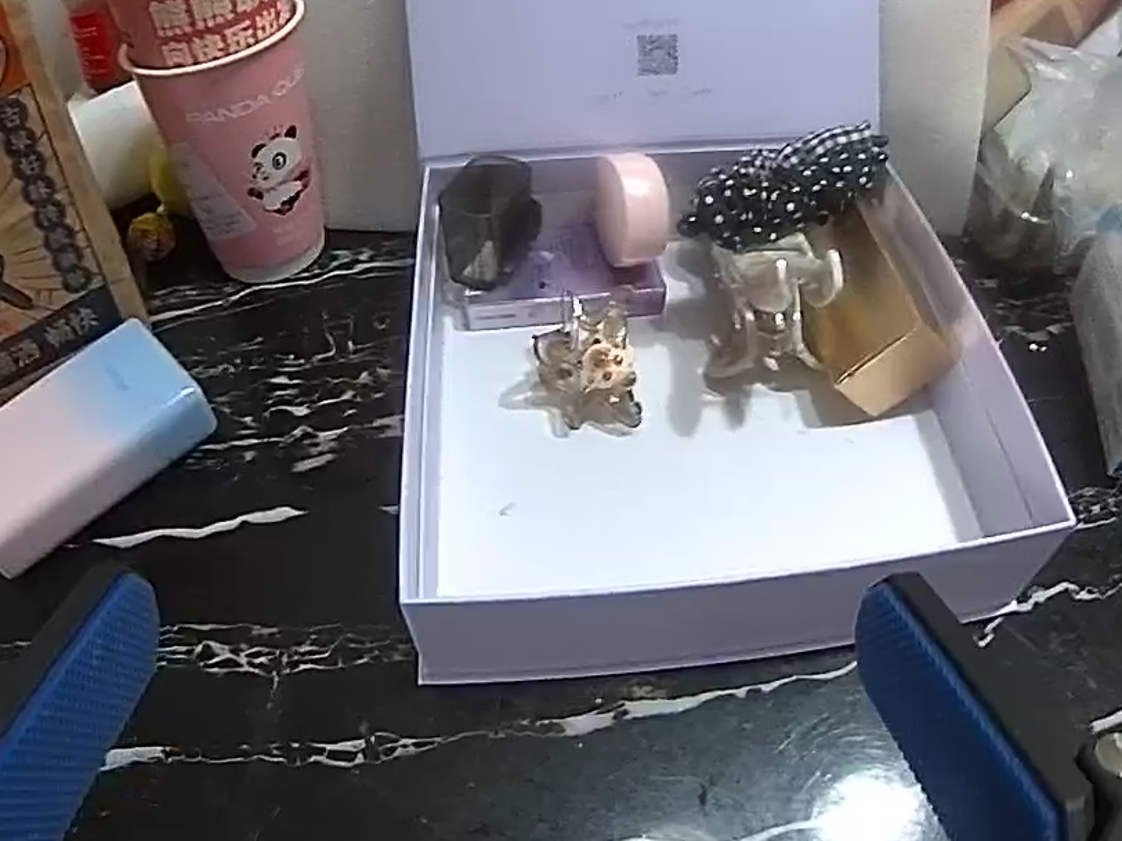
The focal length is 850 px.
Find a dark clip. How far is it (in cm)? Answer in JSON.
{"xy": [488, 221], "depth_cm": 35.4}
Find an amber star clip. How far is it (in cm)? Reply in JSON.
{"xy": [590, 368], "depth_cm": 33.6}
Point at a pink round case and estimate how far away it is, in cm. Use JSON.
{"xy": [629, 206], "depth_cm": 35.4}
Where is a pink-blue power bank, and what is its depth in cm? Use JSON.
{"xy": [78, 445], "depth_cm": 31.9}
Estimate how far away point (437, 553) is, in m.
0.31
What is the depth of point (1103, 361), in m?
0.33
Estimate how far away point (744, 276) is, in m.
0.32
